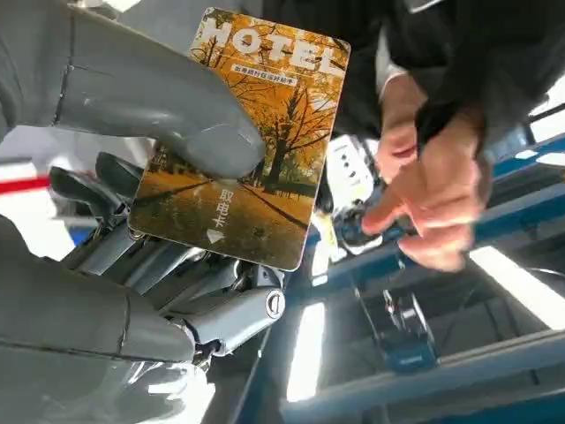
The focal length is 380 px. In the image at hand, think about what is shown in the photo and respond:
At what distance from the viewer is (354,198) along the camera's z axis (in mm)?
2038

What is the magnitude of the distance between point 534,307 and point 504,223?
5.526 feet

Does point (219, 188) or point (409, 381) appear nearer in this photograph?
point (219, 188)

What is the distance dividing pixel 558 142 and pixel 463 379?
4154 mm

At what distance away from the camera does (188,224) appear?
0.383ft

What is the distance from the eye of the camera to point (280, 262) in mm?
121

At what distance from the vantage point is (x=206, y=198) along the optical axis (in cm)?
11.8

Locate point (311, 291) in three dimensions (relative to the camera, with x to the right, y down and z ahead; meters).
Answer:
(0.315, 0.901, 4.396)

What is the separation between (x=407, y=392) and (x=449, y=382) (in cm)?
23.0

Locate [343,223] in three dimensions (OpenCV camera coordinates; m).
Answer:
(0.333, 0.066, 2.158)

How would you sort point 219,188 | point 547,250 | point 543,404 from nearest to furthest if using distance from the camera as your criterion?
point 219,188 < point 543,404 < point 547,250

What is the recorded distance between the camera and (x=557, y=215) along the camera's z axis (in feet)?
12.364

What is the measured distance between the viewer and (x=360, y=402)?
2.253 metres

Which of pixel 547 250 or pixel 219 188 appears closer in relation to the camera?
pixel 219 188

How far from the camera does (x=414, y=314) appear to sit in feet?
6.809

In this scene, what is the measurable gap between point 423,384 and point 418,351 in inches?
10.73

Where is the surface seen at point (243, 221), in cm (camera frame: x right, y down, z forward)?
(-1.3, 0.3, 11.9)

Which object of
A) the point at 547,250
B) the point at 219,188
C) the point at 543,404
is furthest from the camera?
the point at 547,250

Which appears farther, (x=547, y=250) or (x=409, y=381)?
(x=547, y=250)

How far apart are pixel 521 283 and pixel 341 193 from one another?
62.20 inches

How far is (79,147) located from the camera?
1.239 metres

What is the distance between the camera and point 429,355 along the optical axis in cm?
201.5

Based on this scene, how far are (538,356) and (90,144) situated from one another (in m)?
2.335
